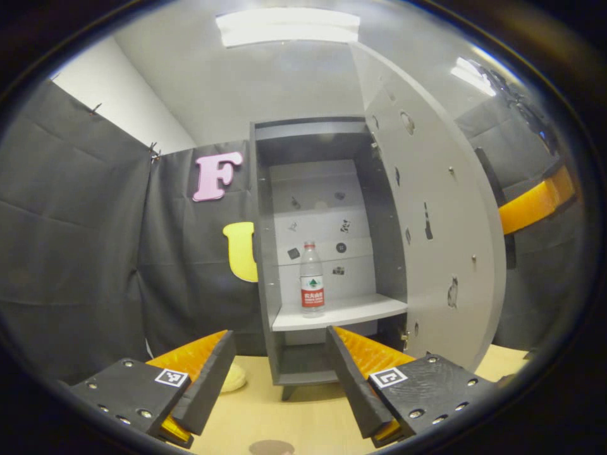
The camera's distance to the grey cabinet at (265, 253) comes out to 20 in.
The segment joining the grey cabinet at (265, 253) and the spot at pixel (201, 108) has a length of 106 in.
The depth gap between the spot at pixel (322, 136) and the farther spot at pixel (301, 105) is 65 in.
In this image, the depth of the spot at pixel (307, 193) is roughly 33 in.
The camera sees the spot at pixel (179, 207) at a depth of 38 in.
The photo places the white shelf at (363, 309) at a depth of 21 in.
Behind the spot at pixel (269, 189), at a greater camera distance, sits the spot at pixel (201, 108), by 50 in.
